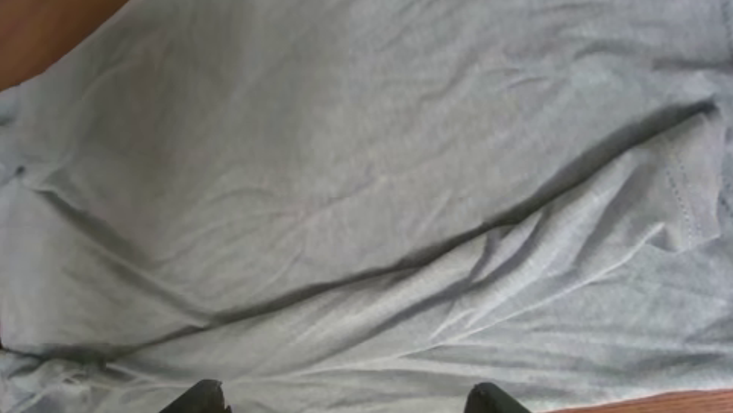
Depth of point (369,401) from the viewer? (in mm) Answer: 302 mm.
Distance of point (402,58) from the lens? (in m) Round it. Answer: 0.27 m.
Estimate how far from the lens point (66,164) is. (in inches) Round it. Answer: 15 in.
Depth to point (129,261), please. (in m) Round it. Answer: 0.37 m.
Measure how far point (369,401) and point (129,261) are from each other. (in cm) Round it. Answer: 22 cm.
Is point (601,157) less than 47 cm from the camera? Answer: Yes.
